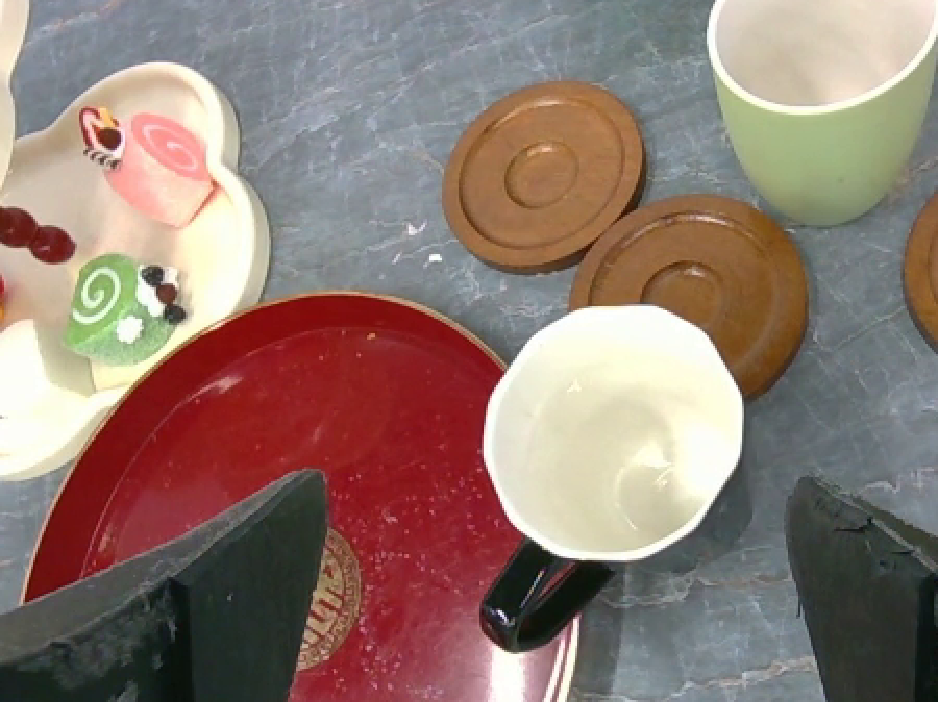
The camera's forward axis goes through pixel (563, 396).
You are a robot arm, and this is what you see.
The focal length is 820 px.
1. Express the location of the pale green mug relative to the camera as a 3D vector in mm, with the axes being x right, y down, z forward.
(107, -152, 334)
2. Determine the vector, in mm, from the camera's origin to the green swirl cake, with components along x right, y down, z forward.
(-242, -53, 447)
